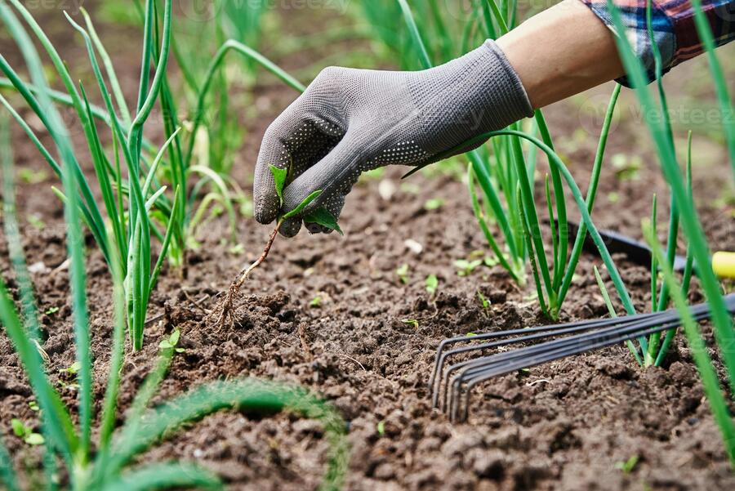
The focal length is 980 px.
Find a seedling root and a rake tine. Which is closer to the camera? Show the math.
Seedling root: pixel (242, 279), depth ~ 66.0 cm
Rake tine: pixel (562, 350), depth ~ 57.7 cm
Comparison: 57.7 < 66.0
Answer: rake tine
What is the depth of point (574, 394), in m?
0.616
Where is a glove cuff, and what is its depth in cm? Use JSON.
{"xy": [505, 88], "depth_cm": 64.5}
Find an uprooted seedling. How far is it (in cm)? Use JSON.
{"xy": [308, 217], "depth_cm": 67.7}
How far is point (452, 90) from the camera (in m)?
0.654
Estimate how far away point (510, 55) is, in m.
0.641
